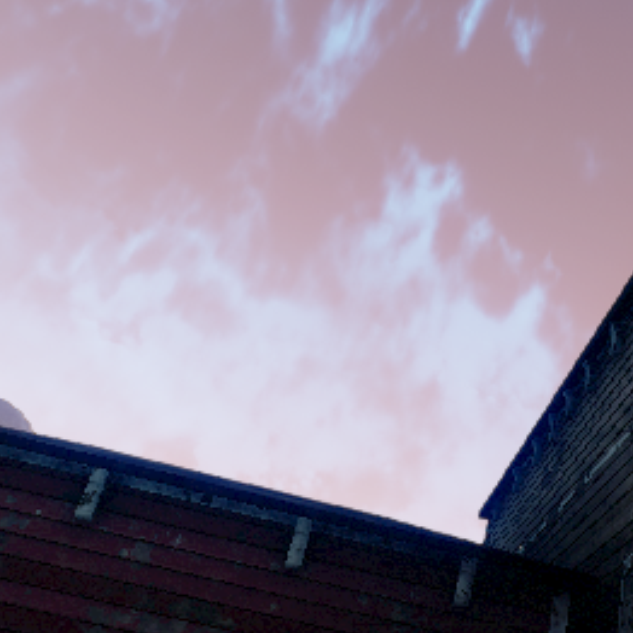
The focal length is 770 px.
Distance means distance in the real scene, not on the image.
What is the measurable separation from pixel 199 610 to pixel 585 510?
5.06m

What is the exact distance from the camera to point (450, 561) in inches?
313

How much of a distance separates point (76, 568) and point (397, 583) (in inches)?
124

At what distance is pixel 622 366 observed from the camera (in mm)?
9759

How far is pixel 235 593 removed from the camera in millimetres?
7849

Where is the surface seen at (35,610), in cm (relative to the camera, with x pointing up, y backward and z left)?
(-281, -778, 256)

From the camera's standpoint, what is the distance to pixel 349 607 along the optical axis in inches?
305

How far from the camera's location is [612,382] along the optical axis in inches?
395

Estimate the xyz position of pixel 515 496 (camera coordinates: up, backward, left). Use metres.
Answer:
(-3.65, -14.90, -4.06)

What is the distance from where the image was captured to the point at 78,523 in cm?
823

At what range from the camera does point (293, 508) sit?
26.5 feet

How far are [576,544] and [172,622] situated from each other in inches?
205

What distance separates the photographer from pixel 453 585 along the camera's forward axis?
7846 mm

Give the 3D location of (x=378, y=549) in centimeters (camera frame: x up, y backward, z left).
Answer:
(-249, -806, -69)

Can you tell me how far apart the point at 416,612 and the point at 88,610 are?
316 cm

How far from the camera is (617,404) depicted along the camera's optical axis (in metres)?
9.50
